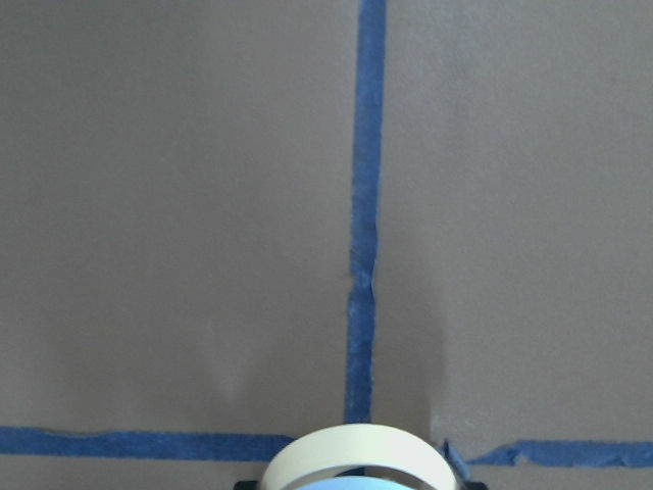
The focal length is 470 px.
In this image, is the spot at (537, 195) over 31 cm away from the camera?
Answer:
No.
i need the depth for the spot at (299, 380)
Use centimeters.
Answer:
That's 17.6 cm.
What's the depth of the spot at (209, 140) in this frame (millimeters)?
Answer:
Its depth is about 172 mm.
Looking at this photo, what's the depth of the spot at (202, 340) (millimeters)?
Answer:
The camera is 174 mm from the spot at (202, 340).
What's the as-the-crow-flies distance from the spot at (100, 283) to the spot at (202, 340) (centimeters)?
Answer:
approx 4.2 cm
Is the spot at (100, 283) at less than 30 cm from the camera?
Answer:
Yes.
